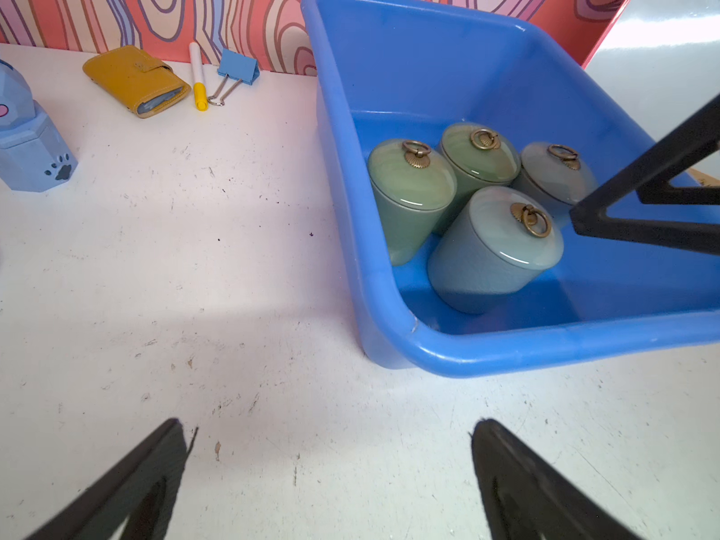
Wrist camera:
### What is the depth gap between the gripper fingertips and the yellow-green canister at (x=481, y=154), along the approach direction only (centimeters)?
22.8 centimeters

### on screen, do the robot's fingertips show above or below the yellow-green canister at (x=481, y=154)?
below

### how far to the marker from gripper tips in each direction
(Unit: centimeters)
16.4 centimeters left; 10.5 centimeters up; 37.8 centimeters forward

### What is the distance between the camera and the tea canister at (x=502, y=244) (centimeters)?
22.8 centimeters

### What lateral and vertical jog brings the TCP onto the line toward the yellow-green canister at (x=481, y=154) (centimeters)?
14.1 centimeters right; 4.8 centimeters up

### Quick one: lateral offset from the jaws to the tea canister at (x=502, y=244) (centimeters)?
13.2 centimeters right

